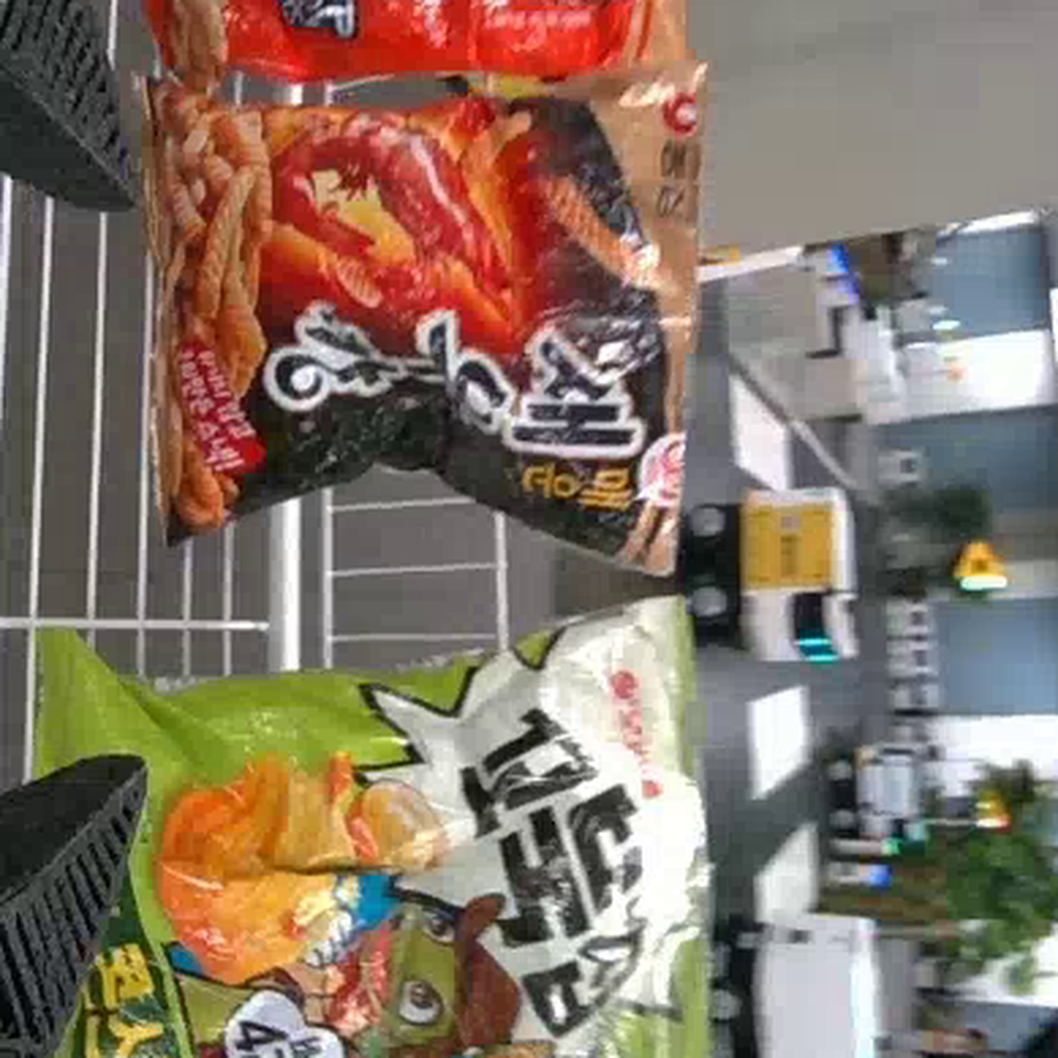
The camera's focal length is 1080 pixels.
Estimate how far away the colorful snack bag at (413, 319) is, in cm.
37.3
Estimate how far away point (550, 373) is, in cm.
35.3
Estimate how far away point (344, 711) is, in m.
0.352
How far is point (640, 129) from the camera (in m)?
0.348
